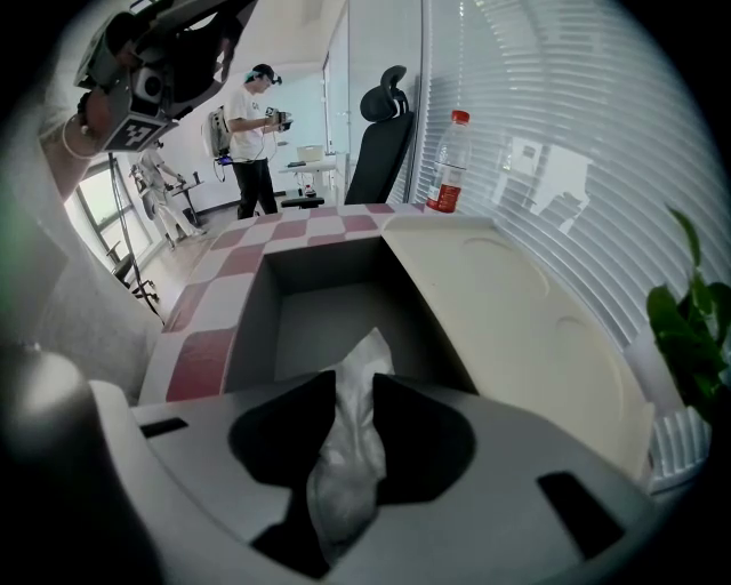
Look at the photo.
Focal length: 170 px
<question>Determine whether the spot at pixel (344,350) or the box at (257,321) is closer to the camera.</question>
<answer>The box at (257,321)</answer>
<question>Estimate the camera's range to the spot at pixel (256,259).</question>
<answer>24.5 centimeters</answer>
<question>What's the distance from my viewpoint to the spot at pixel (211,312)?</question>
<answer>17.0 centimeters</answer>
<question>Which is closest to the camera between the spot at pixel (354,435) and the spot at pixel (215,225)?</question>
<answer>The spot at pixel (354,435)</answer>
<question>Which is farther out, the spot at pixel (440,240) or the spot at pixel (297,290)?</question>
<answer>The spot at pixel (297,290)</answer>
<question>The spot at pixel (440,240) and the box at (257,321): distance?</question>
<answer>16.2 centimeters</answer>
<question>Distance from the spot at pixel (215,225) to the spot at pixel (344,350)?</question>
<answer>352.3 centimeters</answer>
